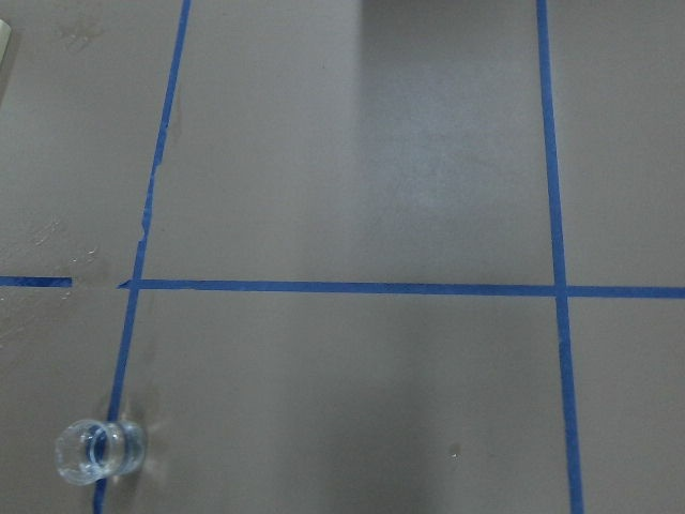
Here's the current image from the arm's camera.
Which object has the greater depth, point (432, 374) or point (319, 62)?
Answer:
Point (319, 62)
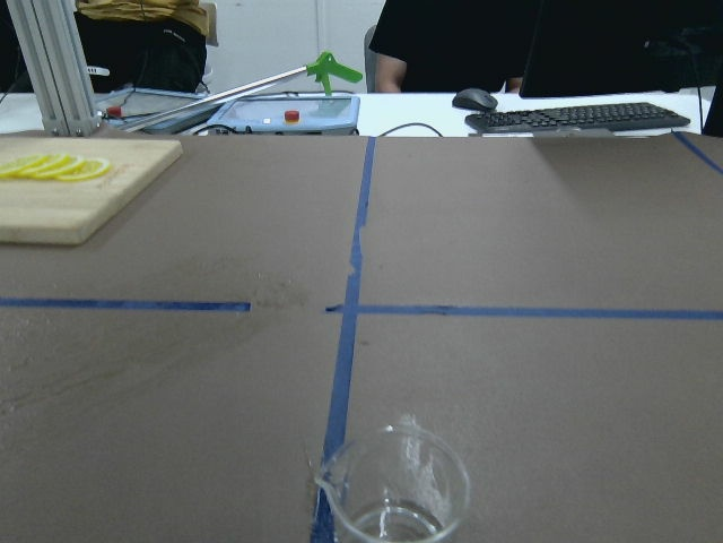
Which object has the greater depth, point (513, 163) or point (530, 109)?
Answer:
Point (530, 109)
